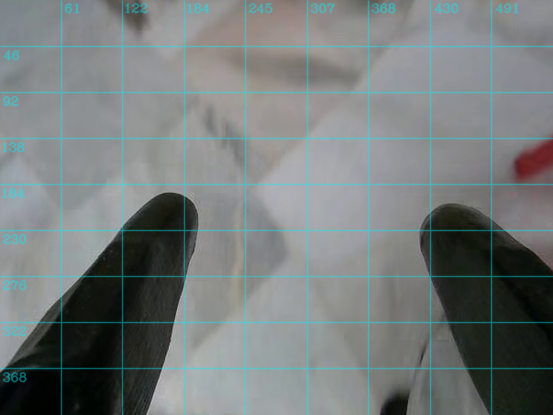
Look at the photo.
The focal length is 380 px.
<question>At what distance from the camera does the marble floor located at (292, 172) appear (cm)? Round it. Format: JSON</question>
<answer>{"estimate_cm": 63}</answer>
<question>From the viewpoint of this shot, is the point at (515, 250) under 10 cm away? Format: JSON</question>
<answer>{"estimate": true}</answer>
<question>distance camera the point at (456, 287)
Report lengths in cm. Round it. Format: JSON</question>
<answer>{"estimate_cm": 8}</answer>
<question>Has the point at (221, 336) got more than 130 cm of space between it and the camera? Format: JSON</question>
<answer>{"estimate": false}</answer>
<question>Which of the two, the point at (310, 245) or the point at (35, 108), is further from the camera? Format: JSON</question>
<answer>{"estimate": "point at (35, 108)"}</answer>
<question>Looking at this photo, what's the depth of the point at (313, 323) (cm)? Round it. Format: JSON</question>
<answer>{"estimate_cm": 54}</answer>
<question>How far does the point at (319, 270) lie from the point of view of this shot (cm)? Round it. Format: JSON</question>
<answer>{"estimate_cm": 57}</answer>
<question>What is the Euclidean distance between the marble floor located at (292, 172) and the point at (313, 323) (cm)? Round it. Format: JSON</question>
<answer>{"estimate_cm": 25}</answer>
